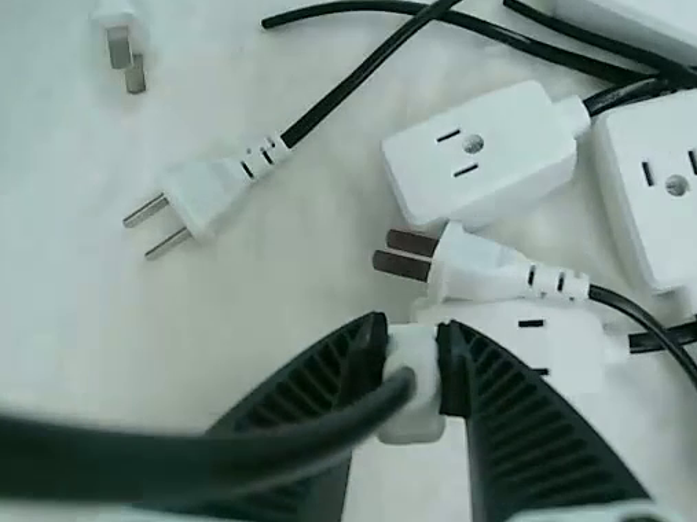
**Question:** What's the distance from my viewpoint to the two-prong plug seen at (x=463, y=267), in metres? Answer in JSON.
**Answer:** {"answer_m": 0.157}

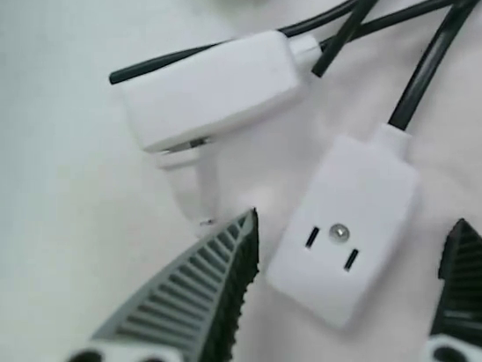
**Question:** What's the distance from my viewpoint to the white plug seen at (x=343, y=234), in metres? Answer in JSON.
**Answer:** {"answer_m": 0.107}

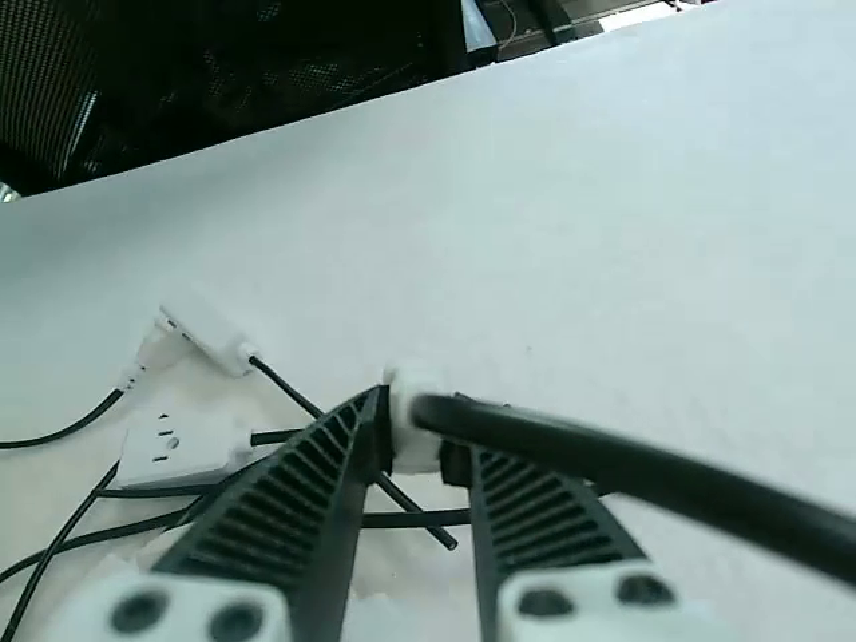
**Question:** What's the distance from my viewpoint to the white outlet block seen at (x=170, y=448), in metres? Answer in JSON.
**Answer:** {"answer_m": 0.254}

